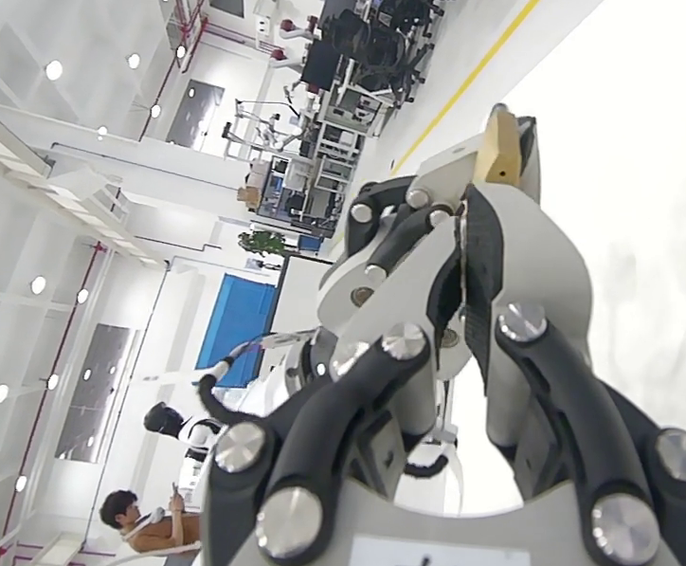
the brass lock seen at <505, 149> depth estimate	6.6 inches
camera range to the surface at <679, 59>	11.5 inches
depth at the surface at <611, 203>	14.1 inches
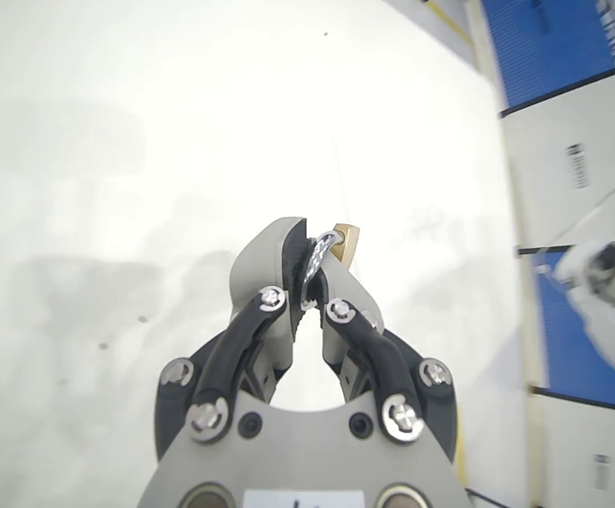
the surface at <581, 460> depth estimate	94.2 inches
camera range to the surface at <148, 417>	6.2 inches
depth at the surface at <286, 164>	8.6 inches
